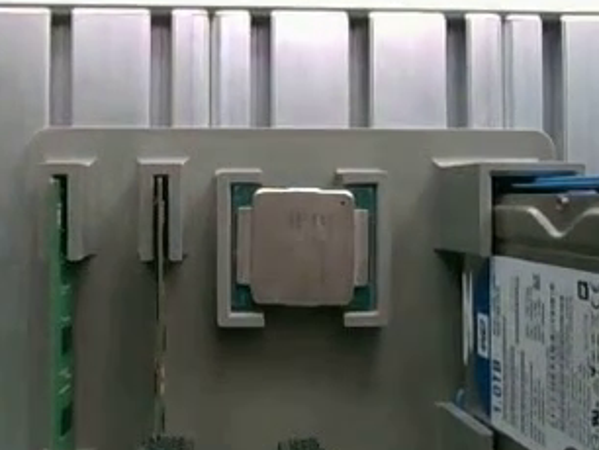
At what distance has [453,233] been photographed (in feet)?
0.982

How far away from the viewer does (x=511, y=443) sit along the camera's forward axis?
0.882ft

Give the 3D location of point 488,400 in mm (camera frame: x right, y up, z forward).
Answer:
(65, -61, 286)

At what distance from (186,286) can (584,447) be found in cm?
14.4

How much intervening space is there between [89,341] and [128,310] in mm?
19

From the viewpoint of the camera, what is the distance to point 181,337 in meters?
0.297

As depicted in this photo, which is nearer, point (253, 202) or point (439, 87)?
point (253, 202)

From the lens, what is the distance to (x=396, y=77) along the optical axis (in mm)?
315

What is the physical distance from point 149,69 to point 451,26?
4.94 inches

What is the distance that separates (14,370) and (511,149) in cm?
21.4

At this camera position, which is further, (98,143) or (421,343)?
(421,343)

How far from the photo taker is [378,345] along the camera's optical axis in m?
0.311

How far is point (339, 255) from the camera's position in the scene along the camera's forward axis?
0.957 feet

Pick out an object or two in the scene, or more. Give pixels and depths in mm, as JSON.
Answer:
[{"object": "processor chip", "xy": [302, 247], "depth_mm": 289}, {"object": "grey holder", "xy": [396, 153], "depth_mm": 310}, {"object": "hard drive", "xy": [572, 357], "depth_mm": 230}]

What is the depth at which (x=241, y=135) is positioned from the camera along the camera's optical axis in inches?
11.78

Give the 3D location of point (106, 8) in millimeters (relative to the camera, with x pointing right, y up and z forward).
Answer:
(-77, 86, 296)

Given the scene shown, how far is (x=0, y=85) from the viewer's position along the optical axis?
0.289 metres

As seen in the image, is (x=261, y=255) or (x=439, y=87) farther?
(x=439, y=87)
